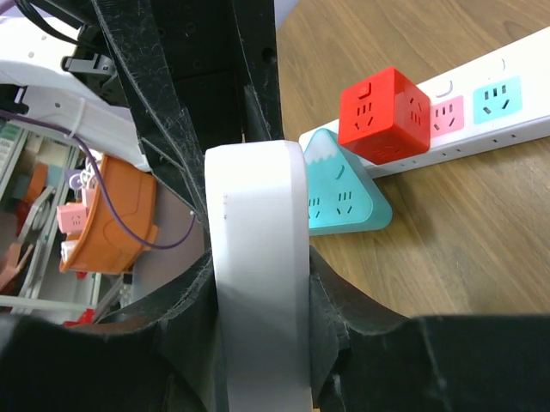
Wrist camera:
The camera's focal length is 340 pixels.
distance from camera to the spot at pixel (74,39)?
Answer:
Approx. 27.8 centimetres.
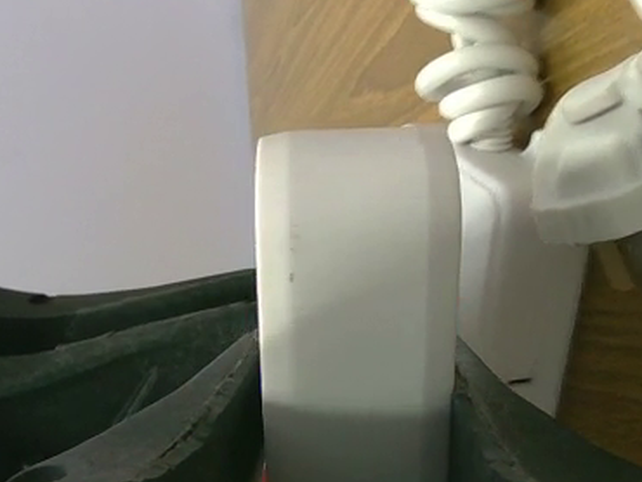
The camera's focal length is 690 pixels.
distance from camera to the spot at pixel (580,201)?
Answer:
Approx. 13.1 centimetres.
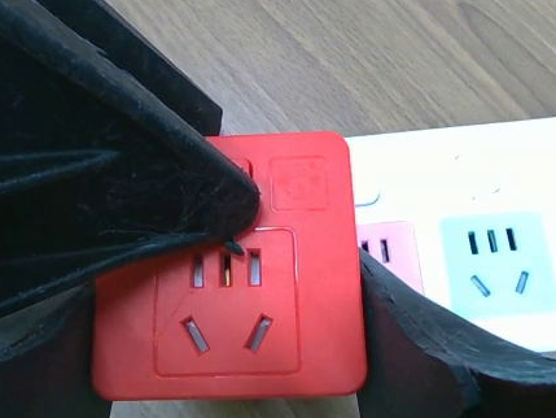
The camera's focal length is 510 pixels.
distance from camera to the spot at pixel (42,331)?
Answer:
Approx. 8.9 centimetres.
